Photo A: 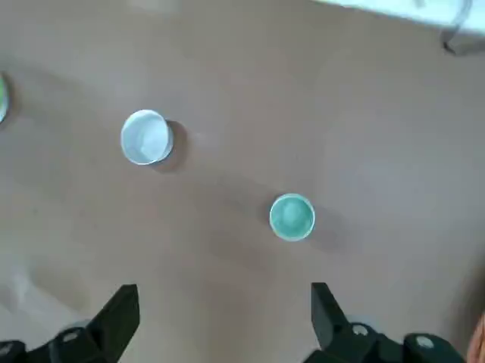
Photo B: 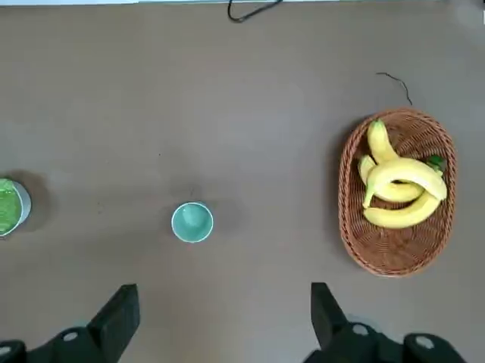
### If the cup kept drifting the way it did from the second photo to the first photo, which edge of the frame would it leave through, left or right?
right

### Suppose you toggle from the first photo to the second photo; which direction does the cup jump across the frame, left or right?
left

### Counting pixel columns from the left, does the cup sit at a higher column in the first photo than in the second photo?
yes

